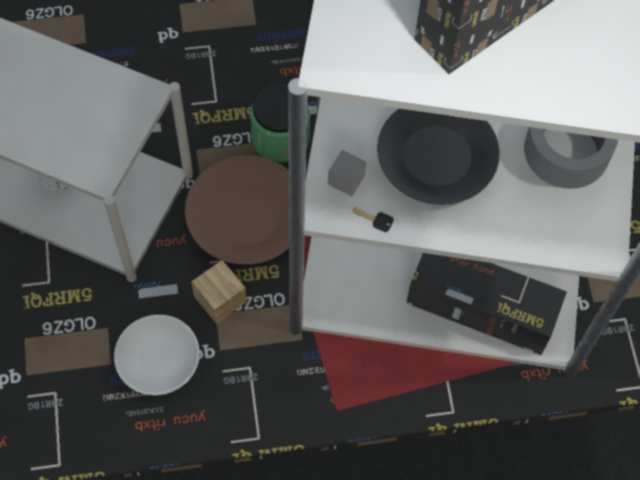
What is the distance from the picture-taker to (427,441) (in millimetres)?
2681

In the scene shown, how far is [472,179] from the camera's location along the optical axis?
1.518 metres

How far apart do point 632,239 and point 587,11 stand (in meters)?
0.689

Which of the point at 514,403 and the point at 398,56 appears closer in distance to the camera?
the point at 398,56

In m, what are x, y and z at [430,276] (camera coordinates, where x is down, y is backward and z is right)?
(0.051, -1.741, 0.155)

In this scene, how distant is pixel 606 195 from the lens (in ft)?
5.002

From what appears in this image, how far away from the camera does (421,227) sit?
150.1cm

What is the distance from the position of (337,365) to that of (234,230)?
26.0cm

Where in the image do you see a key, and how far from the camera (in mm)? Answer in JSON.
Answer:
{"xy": [377, 220], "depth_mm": 1500}

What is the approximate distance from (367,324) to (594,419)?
3.596ft

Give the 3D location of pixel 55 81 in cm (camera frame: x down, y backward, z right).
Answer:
(-21.3, -167.3, -35.6)

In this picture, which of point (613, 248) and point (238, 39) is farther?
point (238, 39)

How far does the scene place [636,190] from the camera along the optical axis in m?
1.906

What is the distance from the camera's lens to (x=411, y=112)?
155.3 cm

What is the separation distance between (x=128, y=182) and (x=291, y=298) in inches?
14.31

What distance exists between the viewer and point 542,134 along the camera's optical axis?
1.504 meters

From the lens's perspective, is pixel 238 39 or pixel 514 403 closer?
pixel 514 403

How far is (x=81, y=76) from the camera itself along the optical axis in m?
1.677

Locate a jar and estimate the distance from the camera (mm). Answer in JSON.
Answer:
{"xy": [273, 122], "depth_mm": 1827}
